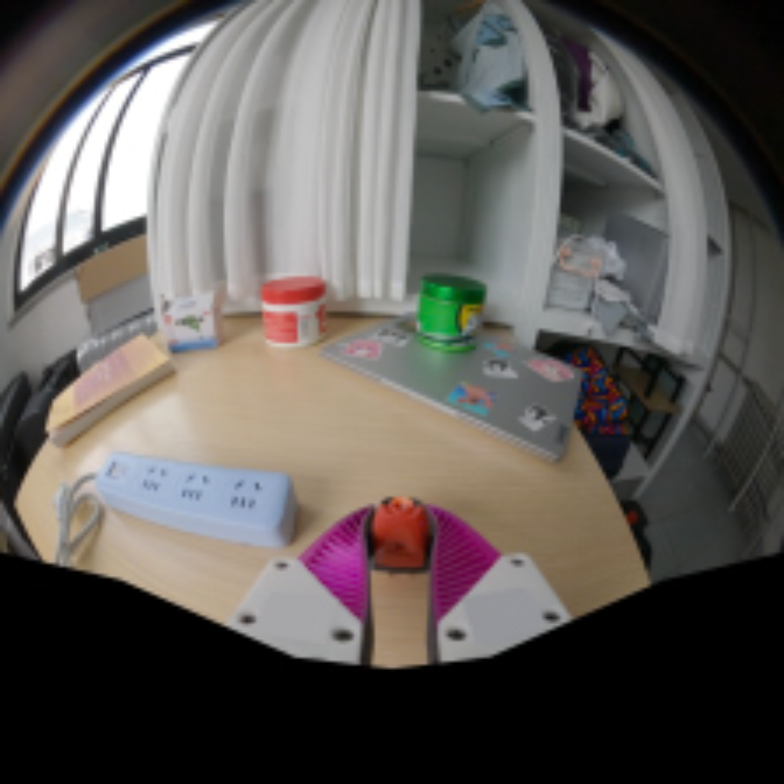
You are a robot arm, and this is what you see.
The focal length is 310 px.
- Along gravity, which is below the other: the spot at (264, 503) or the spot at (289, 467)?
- The spot at (289, 467)
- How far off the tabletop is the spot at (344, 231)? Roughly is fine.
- 16 centimetres
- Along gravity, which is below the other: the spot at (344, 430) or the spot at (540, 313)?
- The spot at (344, 430)
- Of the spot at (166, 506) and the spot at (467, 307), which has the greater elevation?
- The spot at (467, 307)
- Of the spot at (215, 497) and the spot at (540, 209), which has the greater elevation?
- The spot at (540, 209)
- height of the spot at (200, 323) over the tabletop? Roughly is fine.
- 4 centimetres
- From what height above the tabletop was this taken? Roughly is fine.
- 19 centimetres
